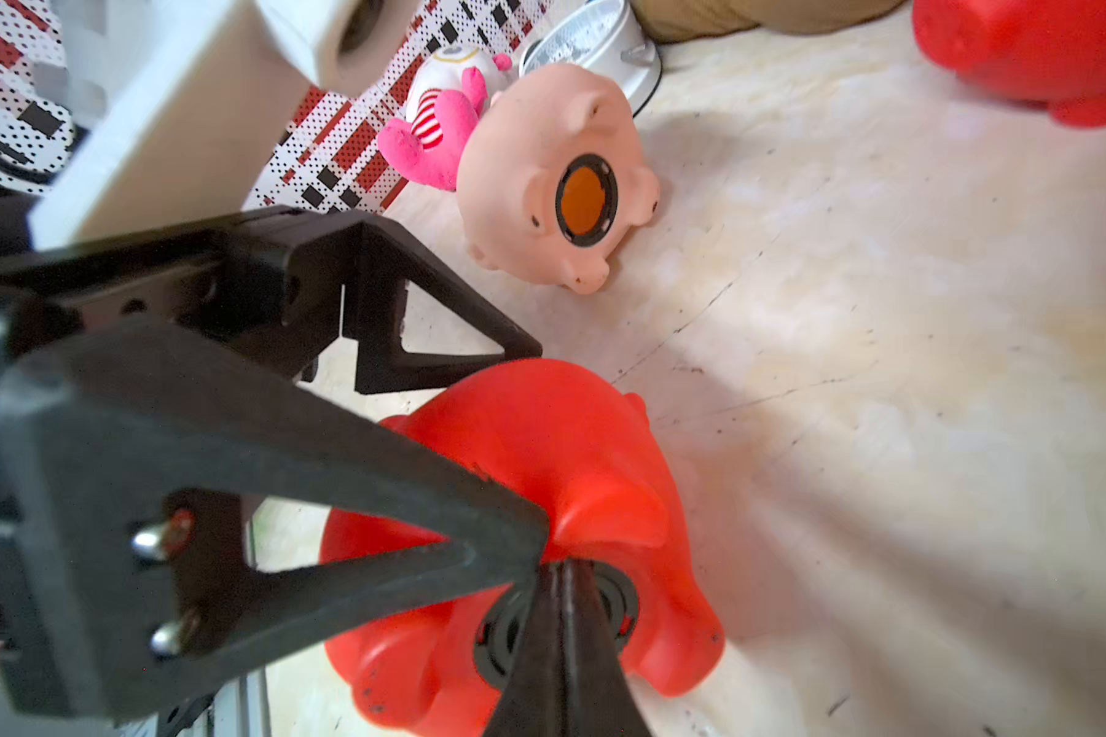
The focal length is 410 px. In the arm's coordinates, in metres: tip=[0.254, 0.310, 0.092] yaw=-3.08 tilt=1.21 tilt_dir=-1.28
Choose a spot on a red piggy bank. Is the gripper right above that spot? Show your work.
Red piggy bank: at (532, 423)
Going straight down, the gripper lands at: (560, 597)
Gap right in the image ≈ -0.001 m
Gap up in the image ≈ 0.037 m
Image right, in the arm's axes = (cos(yaw), sin(yaw)) = (cos(-3.08), sin(-3.08)) = (-0.998, -0.062)
Image up, in the arm's axes = (-sin(yaw), cos(yaw)) = (0.062, -0.998)
Move = gap right × image right + gap up × image up = -0.001 × (-0.998, -0.062) + 0.037 × (0.062, -0.998) = (0.003, -0.037) m
Target = tip + move = (0.254, 0.310) + (0.003, -0.037) = (0.257, 0.273) m
Distance to move = √(0.003² + (-0.037)²) = 0.037 m
Lined up (within 0.02 m)? 0.037 ≥ 0.02, so no
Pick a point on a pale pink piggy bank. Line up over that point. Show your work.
Pale pink piggy bank: at (556, 182)
Going straight down, the gripper lands at: (560, 597)
Gap right in the image ≈ -0.002 m
Gap up in the image ≈ 0.174 m
Image right, in the arm's axes = (cos(yaw), sin(yaw)) = (cos(-3.08), sin(-3.08)) = (-0.998, -0.062)
Image up, in the arm's axes = (-sin(yaw), cos(yaw)) = (0.062, -0.998)
Move = gap right × image right + gap up × image up = -0.002 × (-0.998, -0.062) + 0.174 × (0.062, -0.998) = (0.013, -0.174) m
Target = tip + move = (0.254, 0.310) + (0.013, -0.174) = (0.267, 0.136) m
Distance to move = √(0.013² + (-0.174)²) = 0.174 m
Lined up before the move (within 0.02 m)? 0.174 ≥ 0.02, so no
